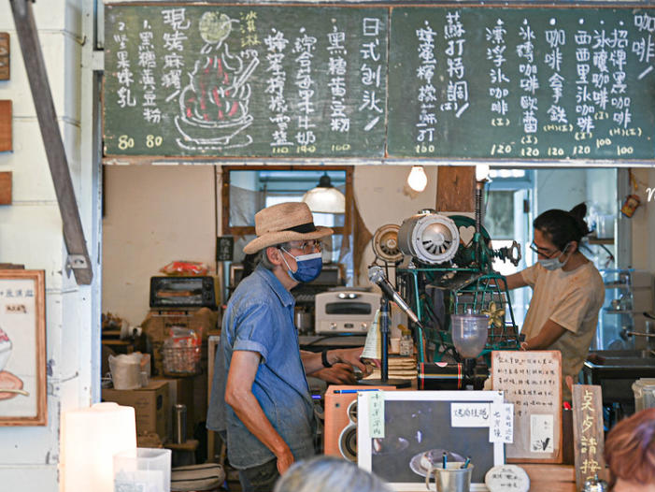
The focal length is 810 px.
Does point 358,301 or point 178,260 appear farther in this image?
point 178,260

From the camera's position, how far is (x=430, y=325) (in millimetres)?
4335

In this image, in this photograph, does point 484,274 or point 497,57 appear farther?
point 484,274

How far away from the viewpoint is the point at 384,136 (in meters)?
2.88

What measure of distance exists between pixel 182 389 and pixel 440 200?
2.75m

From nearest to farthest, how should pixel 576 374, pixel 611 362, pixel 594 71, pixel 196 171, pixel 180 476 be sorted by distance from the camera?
pixel 594 71 → pixel 180 476 → pixel 576 374 → pixel 611 362 → pixel 196 171

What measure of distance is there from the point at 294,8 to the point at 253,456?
177 cm

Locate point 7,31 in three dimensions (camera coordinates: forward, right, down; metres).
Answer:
(2.81, -1.08, -0.73)

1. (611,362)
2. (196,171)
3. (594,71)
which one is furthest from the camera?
(196,171)

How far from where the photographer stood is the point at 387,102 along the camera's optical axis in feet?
9.44

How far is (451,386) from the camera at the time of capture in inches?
133

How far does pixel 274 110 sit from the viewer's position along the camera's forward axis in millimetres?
2902

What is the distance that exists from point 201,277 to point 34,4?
5.18 meters

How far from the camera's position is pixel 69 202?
8.83 feet

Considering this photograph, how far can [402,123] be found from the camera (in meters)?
2.87

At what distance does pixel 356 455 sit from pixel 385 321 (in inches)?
24.8

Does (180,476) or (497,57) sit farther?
(180,476)

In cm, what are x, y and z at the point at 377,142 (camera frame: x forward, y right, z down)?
(288, 18, -37)

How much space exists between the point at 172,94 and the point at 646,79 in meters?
1.70

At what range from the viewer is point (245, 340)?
322 centimetres

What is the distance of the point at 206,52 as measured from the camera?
292cm

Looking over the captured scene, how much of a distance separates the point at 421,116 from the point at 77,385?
1547 mm

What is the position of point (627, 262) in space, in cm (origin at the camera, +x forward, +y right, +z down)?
(634, 239, 13)
